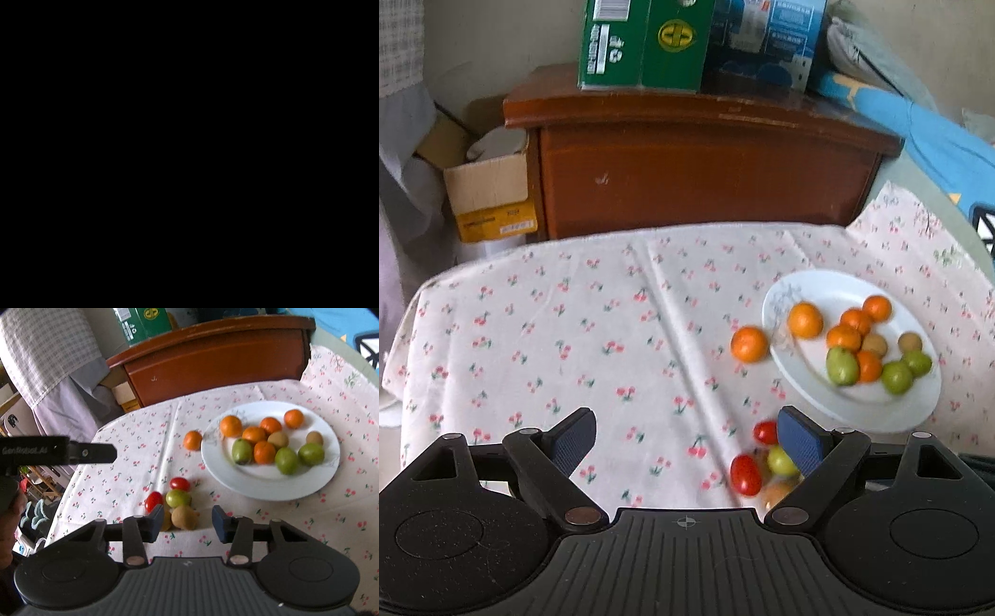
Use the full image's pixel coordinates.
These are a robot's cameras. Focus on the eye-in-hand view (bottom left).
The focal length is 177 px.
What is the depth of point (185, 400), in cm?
39.0
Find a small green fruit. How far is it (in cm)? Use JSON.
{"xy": [178, 498], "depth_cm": 19.7}
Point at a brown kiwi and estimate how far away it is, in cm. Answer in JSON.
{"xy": [185, 517], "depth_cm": 17.7}
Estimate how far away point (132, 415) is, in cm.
42.7
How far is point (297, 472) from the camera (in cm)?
17.9
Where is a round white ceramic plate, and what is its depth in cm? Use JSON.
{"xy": [272, 483], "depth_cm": 18.0}
